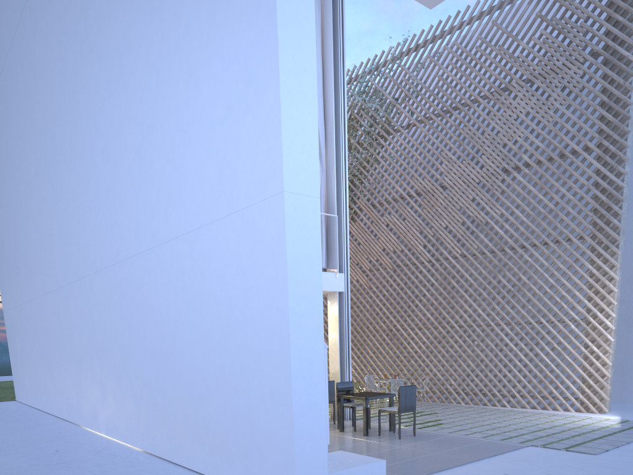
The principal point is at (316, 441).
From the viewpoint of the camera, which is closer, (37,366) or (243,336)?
(243,336)

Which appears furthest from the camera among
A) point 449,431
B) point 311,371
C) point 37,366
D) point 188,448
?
point 37,366

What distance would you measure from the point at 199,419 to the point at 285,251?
1243mm

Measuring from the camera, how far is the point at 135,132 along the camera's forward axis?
315cm

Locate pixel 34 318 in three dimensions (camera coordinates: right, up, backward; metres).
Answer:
(-3.44, 1.50, -6.21)

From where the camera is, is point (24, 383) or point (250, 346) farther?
point (24, 383)

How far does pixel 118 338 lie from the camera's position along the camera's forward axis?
12.9 feet

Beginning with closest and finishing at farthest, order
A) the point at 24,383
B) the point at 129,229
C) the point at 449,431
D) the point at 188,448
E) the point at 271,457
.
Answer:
1. the point at 271,457
2. the point at 188,448
3. the point at 129,229
4. the point at 449,431
5. the point at 24,383

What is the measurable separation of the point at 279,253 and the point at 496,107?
5912 mm

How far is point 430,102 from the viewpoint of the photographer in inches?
224

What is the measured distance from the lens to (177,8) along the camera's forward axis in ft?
8.34

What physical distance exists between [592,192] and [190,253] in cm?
503

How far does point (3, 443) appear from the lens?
4.43 meters

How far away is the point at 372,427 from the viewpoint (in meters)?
4.59

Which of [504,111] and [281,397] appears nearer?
[281,397]

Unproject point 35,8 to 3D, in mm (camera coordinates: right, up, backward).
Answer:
(-2419, 3733, -4379)

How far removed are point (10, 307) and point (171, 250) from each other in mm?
5717

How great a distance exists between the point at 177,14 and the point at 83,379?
3.21 metres

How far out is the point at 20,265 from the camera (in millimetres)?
6407

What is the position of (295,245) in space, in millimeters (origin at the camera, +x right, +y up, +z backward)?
(-91, 836, -2160)

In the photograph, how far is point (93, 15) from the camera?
11.1 ft

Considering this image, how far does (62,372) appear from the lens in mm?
5513

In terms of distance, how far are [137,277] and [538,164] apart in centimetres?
419
